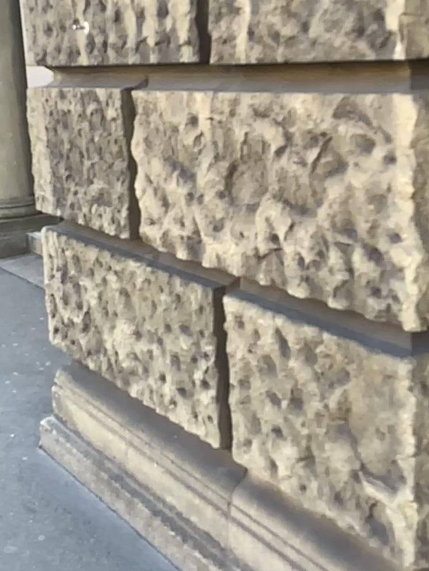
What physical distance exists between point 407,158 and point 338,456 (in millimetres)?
692

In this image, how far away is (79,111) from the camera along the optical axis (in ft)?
9.27

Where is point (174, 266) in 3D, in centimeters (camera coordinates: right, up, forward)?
(-11, 5, 250)

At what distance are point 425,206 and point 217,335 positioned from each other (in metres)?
0.79

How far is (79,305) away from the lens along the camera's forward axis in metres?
3.11

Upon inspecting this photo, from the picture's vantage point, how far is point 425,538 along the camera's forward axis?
191cm

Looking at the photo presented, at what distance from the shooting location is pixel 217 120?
2186 millimetres

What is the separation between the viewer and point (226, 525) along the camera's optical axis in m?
2.50

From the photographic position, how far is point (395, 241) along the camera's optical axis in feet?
5.80

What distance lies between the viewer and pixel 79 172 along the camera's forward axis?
2.91 meters

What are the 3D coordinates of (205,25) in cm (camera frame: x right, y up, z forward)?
(-2, 63, 214)

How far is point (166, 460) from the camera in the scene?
278cm

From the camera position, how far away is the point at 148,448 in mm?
2867

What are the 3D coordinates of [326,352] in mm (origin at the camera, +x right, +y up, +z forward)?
(240, -145, 2001)
